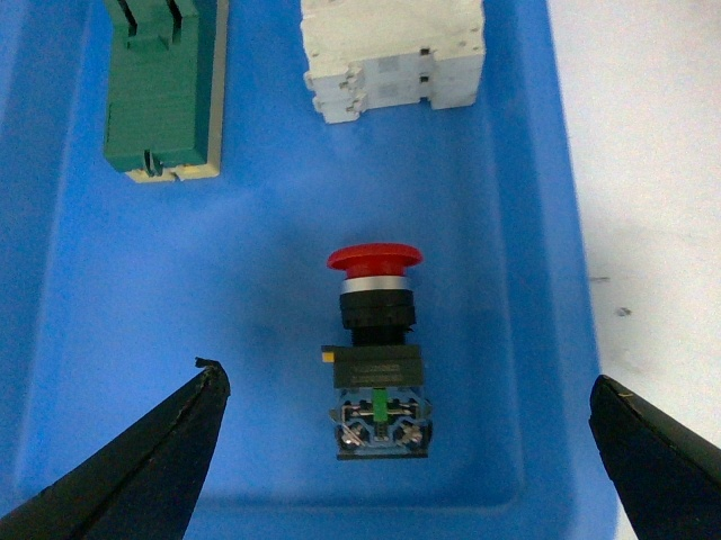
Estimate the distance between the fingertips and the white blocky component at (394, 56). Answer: Distance is 135 mm.
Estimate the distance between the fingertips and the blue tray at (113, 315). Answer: Distance is 160 mm.
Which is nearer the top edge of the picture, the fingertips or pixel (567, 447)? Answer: The fingertips are nearer the top of the picture than pixel (567, 447).
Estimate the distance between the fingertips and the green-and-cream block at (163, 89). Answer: Distance is 167 mm.
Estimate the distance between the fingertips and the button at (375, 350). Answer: Distance is 56 mm.
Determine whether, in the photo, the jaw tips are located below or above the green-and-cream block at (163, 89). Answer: In the photo, the jaw tips are below the green-and-cream block at (163, 89).
